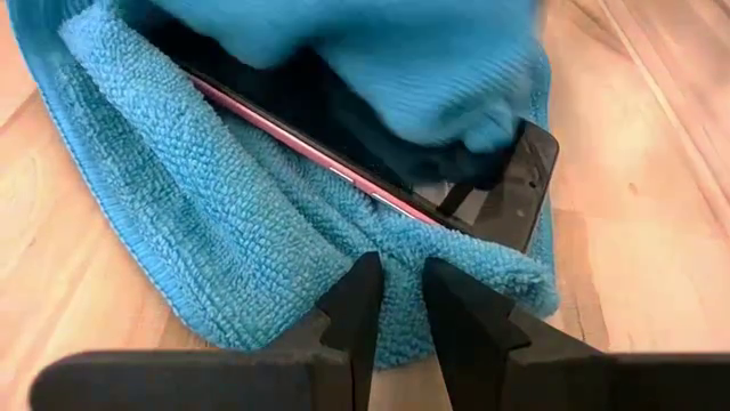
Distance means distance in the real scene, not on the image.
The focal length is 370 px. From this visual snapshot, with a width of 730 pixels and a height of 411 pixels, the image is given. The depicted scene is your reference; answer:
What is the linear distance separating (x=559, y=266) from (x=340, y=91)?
89 mm

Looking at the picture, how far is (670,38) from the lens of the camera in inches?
8.29

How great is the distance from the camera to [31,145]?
0.105 m

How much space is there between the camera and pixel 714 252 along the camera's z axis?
0.126 m

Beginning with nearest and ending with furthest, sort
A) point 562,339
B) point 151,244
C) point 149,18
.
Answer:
point 562,339
point 151,244
point 149,18

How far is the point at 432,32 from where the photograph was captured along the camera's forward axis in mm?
98

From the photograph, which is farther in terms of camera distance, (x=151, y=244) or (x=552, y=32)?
(x=552, y=32)

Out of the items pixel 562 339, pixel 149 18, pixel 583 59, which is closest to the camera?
pixel 562 339

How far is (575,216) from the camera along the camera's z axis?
0.124m

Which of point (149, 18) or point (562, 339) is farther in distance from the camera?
point (149, 18)

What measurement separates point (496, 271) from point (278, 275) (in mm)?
56

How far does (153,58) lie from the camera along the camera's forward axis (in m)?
0.105

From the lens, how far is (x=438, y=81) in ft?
0.338

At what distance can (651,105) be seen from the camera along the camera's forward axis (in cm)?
17.2

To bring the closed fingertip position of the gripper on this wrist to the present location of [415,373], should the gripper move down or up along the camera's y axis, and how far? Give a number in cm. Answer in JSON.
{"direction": "down", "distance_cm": 2.2}

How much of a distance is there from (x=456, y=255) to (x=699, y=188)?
12.0 centimetres

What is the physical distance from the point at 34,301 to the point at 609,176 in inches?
7.14

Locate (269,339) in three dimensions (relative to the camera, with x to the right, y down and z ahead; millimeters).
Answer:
(-24, 32, 88)

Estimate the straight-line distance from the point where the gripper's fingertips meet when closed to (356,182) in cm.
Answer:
3.0

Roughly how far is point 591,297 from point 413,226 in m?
0.056

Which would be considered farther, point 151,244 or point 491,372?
point 151,244

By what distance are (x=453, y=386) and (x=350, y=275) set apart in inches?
1.32

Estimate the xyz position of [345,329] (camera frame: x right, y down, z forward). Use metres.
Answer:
(-0.004, 0.021, 0.064)

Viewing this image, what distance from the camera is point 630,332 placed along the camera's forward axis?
0.102 meters

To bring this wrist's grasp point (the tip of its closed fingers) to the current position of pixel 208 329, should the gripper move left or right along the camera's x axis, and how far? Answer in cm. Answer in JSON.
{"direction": "left", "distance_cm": 4.8}

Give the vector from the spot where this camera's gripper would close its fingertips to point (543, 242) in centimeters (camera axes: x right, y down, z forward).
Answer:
(4.4, -0.8, 0.4)

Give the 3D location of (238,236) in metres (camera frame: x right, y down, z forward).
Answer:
(-0.034, 0.007, 0.095)
